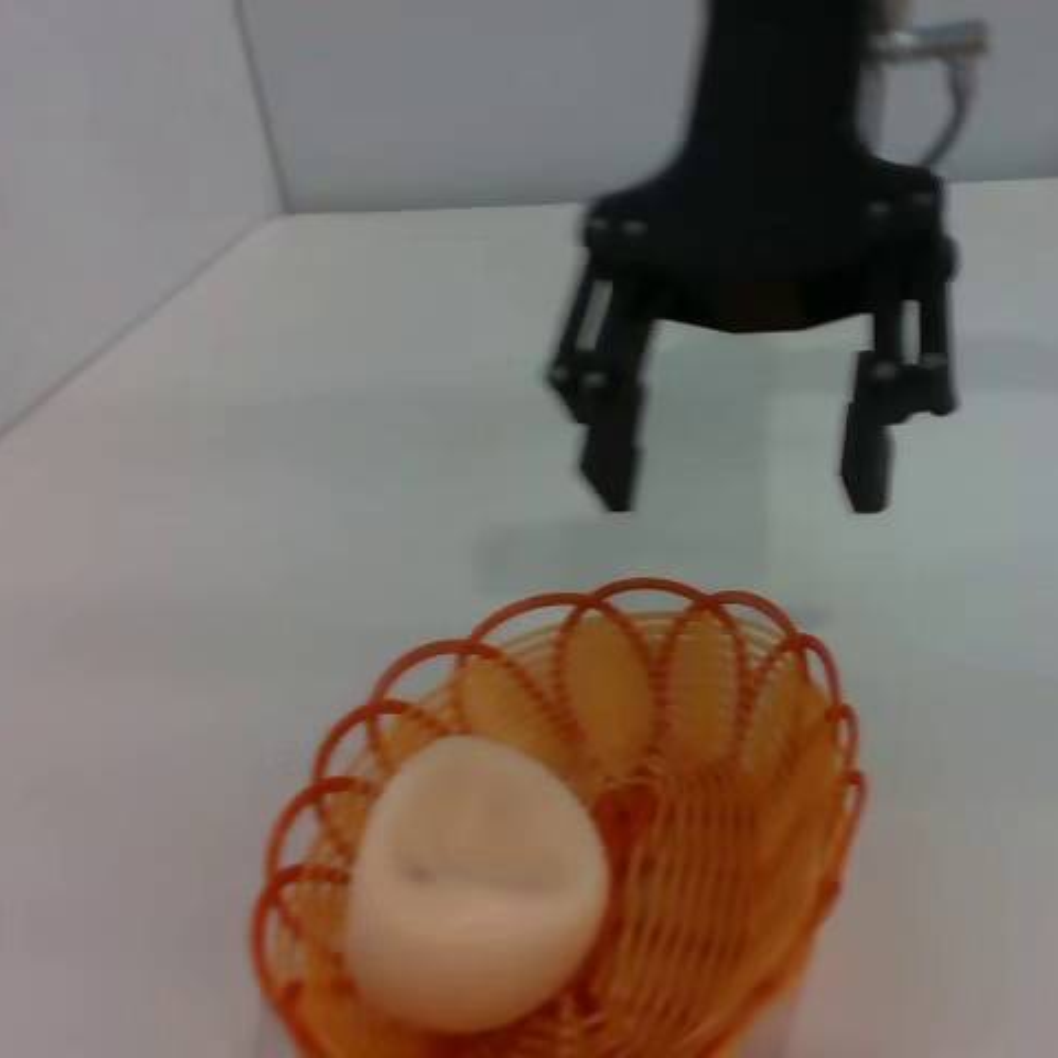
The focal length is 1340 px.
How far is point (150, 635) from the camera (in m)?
0.48
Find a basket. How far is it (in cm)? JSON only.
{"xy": [684, 730], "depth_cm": 37.7}
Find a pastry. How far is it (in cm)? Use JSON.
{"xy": [474, 884], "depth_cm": 28.6}
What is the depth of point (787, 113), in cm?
35.5
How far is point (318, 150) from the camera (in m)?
0.88
